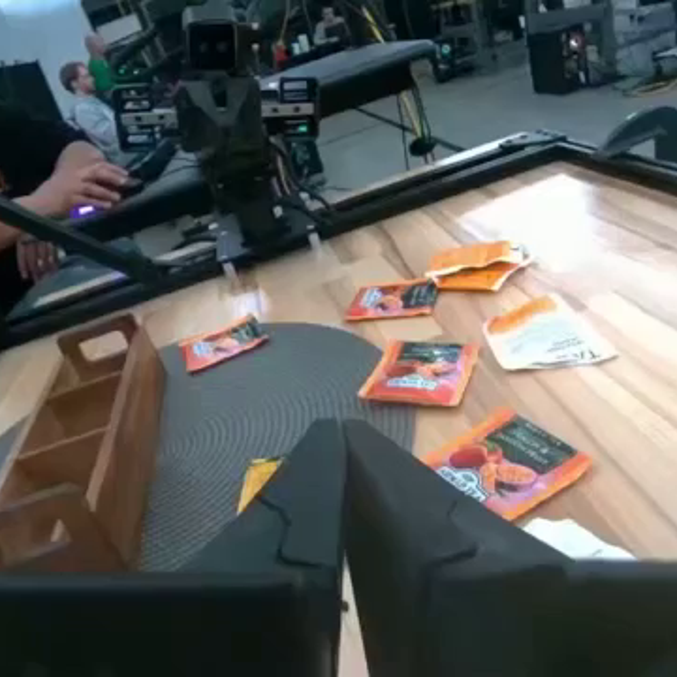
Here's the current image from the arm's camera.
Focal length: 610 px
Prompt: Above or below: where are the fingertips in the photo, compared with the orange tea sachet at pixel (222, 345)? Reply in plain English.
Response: The fingertips appear below the orange tea sachet at pixel (222, 345) in the photo.

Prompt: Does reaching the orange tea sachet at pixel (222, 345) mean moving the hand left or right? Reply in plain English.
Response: Left, as far as I can tell.

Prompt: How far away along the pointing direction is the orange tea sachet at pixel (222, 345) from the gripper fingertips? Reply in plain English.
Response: 0.417 m more.

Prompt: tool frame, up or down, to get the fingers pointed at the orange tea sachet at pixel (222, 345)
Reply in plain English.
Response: Go down.

